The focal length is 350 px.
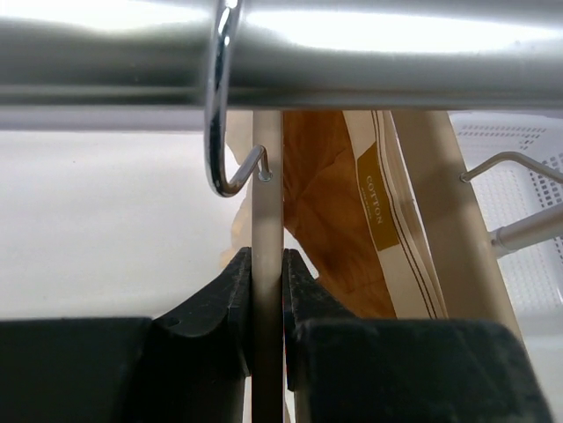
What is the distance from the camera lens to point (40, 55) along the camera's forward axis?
6.2 cm

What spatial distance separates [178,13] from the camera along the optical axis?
6.3 centimetres

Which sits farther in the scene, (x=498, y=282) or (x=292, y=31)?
(x=498, y=282)

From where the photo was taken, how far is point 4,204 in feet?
1.49

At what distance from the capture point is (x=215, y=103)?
72mm

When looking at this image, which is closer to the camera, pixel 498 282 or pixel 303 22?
pixel 303 22

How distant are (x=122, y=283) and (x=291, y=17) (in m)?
0.46

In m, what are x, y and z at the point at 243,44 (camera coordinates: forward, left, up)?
(0.066, 0.008, 0.033)

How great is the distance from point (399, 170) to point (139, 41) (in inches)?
5.24

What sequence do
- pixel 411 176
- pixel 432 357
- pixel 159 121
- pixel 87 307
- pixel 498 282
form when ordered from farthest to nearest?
pixel 159 121
pixel 87 307
pixel 411 176
pixel 498 282
pixel 432 357

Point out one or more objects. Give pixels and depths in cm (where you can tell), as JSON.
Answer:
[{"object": "silver wire hook", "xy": [218, 132]}, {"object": "pale cream cotton underwear", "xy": [391, 220], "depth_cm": 17.8}, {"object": "slim light-wood bar hanger", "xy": [266, 204]}, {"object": "rust-brown underwear", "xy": [322, 211]}, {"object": "shiny metal rail", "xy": [369, 53], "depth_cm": 6.9}]

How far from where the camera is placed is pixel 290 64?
6.9 centimetres

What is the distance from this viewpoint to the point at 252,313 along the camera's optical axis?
0.11m

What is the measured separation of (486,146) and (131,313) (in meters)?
0.64

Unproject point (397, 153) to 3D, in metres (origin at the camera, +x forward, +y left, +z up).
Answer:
(0.166, -0.055, 0.030)

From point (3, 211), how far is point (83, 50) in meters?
0.51

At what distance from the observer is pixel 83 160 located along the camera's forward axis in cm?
49.4

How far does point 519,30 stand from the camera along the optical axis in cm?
7.0
